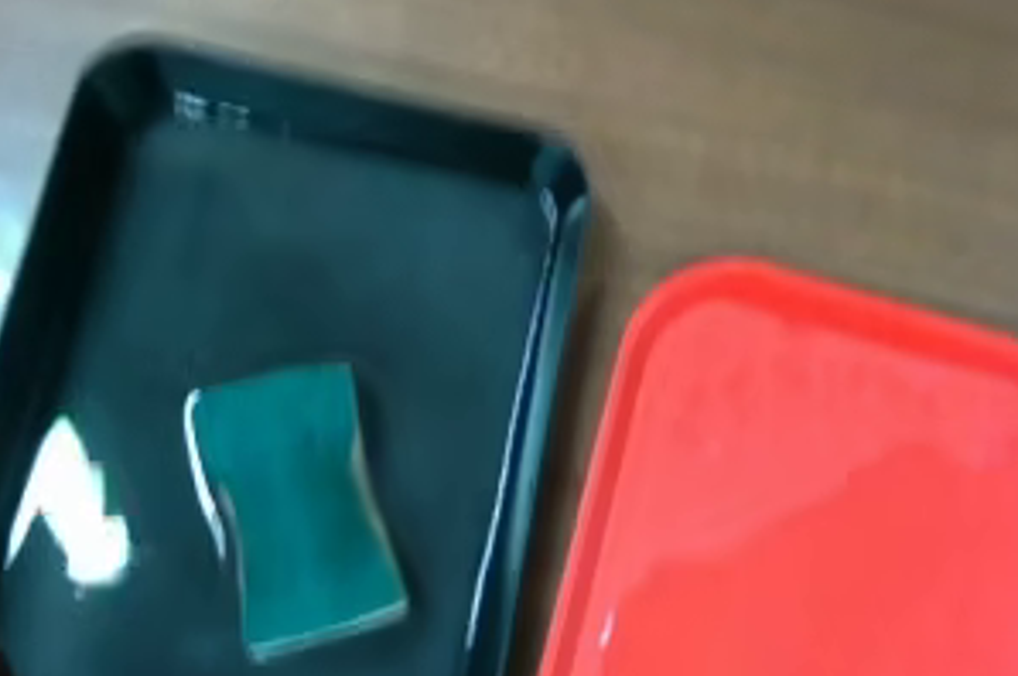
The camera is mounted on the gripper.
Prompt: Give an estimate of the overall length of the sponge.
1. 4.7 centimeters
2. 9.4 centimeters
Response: 2. 9.4 centimeters

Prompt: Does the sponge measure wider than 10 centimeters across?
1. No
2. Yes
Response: 1. No

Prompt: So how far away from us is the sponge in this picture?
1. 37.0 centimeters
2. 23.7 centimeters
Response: 1. 37.0 centimeters

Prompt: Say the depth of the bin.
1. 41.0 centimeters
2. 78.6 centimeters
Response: 1. 41.0 centimeters

